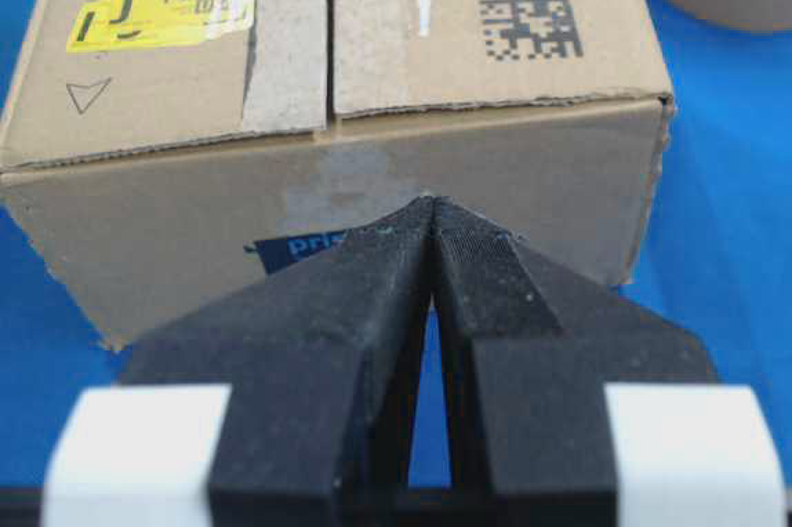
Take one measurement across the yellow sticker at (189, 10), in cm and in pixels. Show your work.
Physical size ≈ 5.6 cm
Endpoints: (76, 24), (252, 3)
Apparent size = √((252 − 76)² + (24 − 3)²) = 177 px
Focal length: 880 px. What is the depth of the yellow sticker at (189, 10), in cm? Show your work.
Distance = focal length × physical size / apparent size = 880 × 5.6 / 177 = 27.8 cm
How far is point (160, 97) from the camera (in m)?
0.251
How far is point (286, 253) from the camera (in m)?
0.280
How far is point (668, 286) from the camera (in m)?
0.325
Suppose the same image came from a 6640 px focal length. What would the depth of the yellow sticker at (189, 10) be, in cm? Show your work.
Distance = focal length × physical size / apparent size = 6640 × 5.6 / 177 = 210.1 cm
